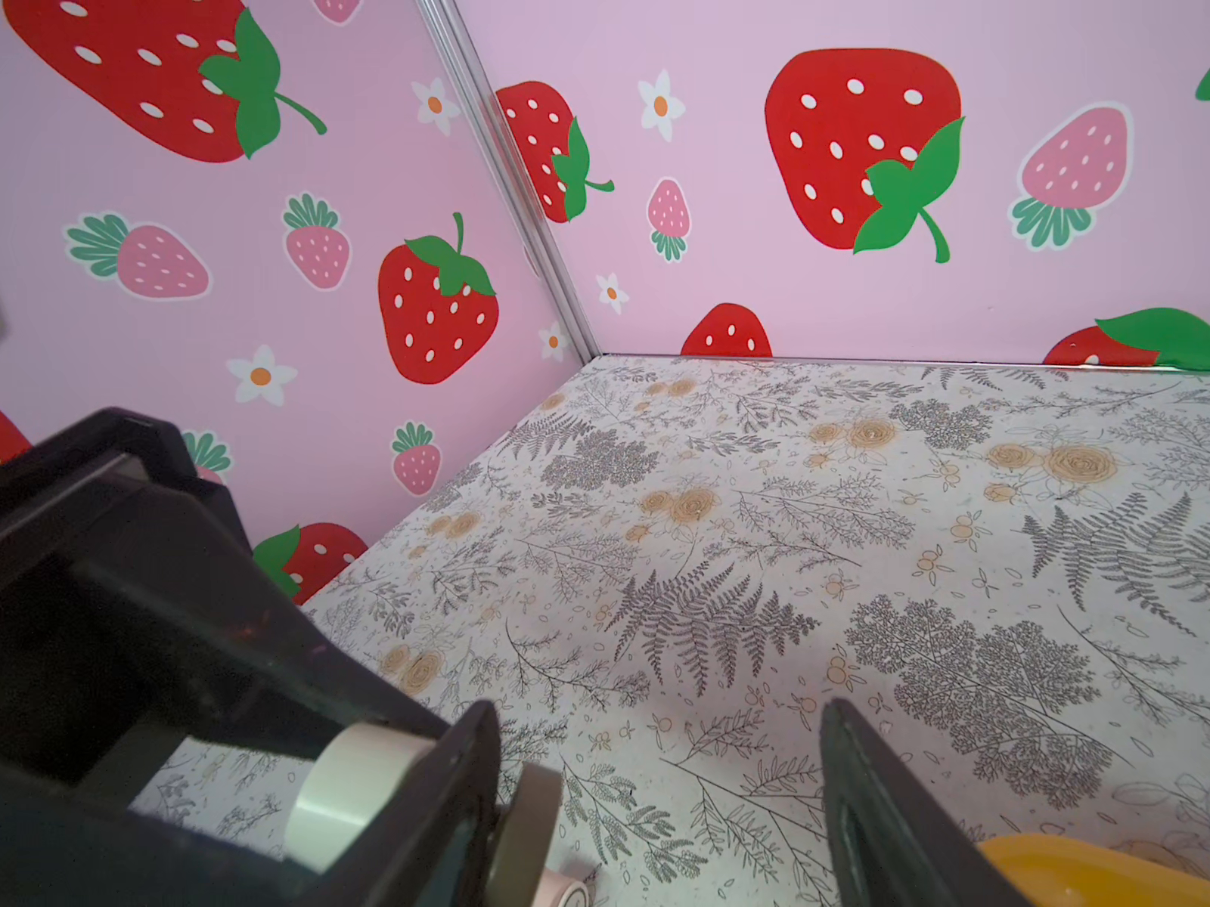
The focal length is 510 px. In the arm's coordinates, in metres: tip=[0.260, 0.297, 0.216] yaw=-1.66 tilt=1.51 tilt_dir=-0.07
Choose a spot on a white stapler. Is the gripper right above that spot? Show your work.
White stapler: pixel (354, 791)
Spot straight below the gripper: below the image
Offset right in the image ≈ -0.046 m
Offset up in the image ≈ -0.010 m (measured parallel to the ground, though from here the point appears above the landing spot)
Image right, in the arm's axes = (cos(yaw), sin(yaw)) = (cos(-1.66), sin(-1.66)) = (-0.089, -0.996)
Image up, in the arm's axes = (-sin(yaw), cos(yaw)) = (0.996, -0.089)
Move = offset right · image right + offset up · image up = -0.046 · (-0.089, -0.996) + (-0.010) · (0.996, -0.089) = (-0.006, 0.047) m
Target = tip + move = (0.260, 0.297) + (-0.006, 0.047) = (0.254, 0.344) m
Length of the move = √((-0.006)² + 0.047²) = 0.047 m
Lined up (within 0.02 m)? 0.047 ≥ 0.02, so no
